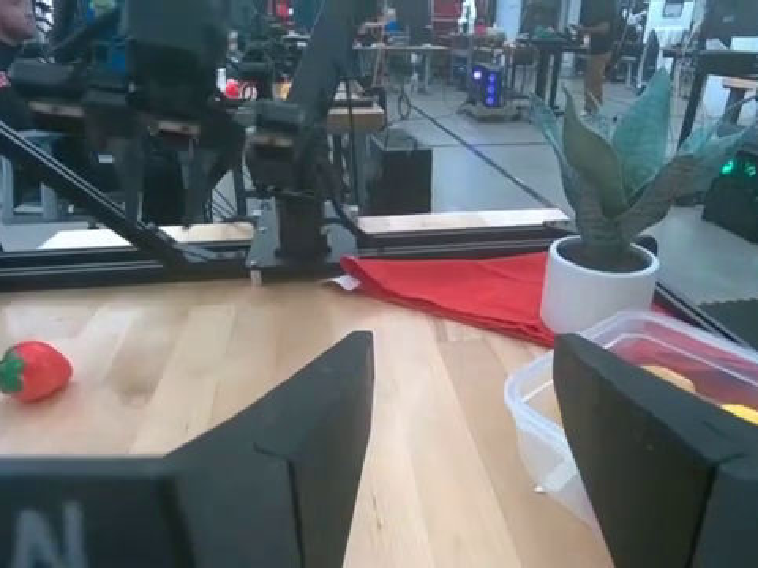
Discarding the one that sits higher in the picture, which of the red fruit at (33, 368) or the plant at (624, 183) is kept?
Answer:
the red fruit
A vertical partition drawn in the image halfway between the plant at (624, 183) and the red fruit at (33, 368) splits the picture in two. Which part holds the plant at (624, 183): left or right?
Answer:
right
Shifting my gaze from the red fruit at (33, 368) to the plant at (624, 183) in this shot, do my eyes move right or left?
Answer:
right
